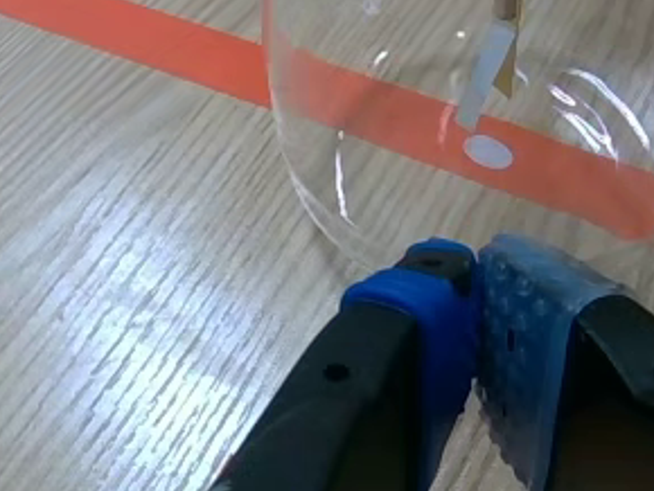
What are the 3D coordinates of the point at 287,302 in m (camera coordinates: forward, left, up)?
(0.190, 0.008, -0.012)

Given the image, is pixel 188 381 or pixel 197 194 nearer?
pixel 188 381

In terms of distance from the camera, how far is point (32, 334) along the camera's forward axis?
0.190 meters

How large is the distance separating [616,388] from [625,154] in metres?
0.113

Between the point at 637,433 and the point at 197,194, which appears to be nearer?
the point at 637,433

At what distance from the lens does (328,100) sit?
0.218 m

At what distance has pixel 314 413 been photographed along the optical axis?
0.098 m

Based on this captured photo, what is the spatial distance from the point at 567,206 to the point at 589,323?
0.088 meters

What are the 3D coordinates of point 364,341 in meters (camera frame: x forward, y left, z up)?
(0.113, -0.005, -0.012)

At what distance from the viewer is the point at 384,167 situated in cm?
20.7

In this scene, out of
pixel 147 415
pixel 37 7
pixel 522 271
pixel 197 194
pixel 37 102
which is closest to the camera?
pixel 522 271

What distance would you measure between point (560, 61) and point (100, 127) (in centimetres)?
11.7

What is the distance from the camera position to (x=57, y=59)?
0.241m

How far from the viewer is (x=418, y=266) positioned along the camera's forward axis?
134mm

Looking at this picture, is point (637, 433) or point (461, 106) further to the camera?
point (461, 106)

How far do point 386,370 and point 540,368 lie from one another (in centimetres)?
2.7

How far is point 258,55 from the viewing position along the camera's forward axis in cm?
23.6

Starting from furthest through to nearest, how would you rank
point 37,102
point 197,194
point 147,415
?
point 37,102 → point 197,194 → point 147,415

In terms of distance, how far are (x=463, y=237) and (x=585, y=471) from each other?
3.33 inches

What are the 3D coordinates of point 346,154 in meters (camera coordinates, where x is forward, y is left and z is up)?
(0.210, -0.005, 0.022)

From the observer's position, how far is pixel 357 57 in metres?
0.223

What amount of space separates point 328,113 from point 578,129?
0.061 meters

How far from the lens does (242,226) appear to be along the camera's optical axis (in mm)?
203
